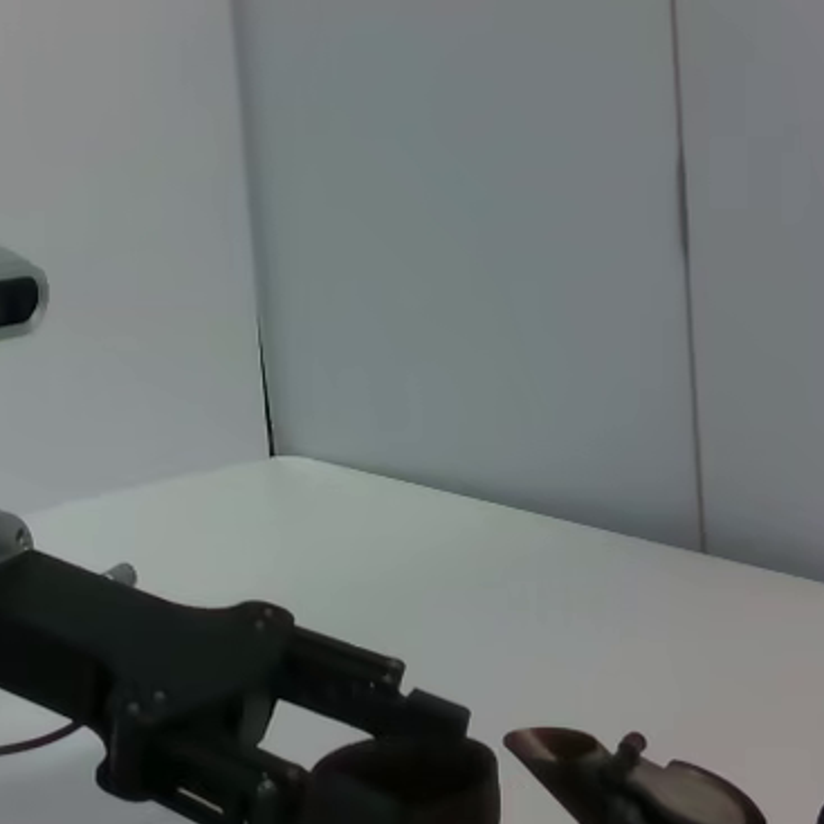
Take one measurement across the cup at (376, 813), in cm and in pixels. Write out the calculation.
True size ≈ 5.2 cm
Edges: (306, 813), (499, 813)
Size in pixels = 499 - 306 = 193 px
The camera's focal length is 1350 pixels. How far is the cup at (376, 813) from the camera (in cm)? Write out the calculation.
Distance from the camera = focal length * true size / size in pixels = 1350 * 5.2 / 193 = 36.4 cm
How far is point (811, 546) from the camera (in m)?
0.658
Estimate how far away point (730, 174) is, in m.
0.654
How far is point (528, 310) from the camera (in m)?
0.789
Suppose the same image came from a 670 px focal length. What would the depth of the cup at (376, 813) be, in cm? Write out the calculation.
Distance from the camera = focal length * true size / size in pixels = 670 * 5.2 / 193 = 18.1 cm
